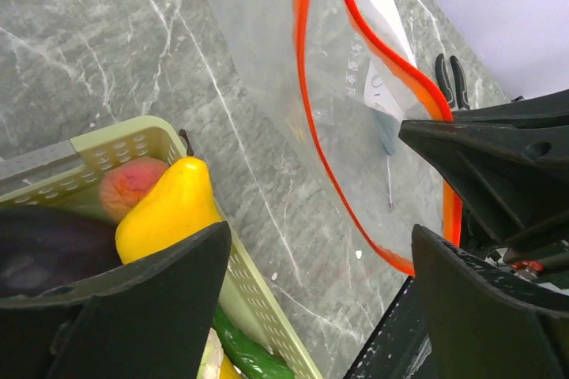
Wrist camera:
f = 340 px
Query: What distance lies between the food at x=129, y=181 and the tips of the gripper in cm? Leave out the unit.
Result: 18.7
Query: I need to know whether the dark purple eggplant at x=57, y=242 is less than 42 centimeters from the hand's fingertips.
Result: Yes.
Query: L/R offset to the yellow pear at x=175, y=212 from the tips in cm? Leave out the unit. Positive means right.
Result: -10.0
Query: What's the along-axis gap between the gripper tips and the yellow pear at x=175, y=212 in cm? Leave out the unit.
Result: 5.0
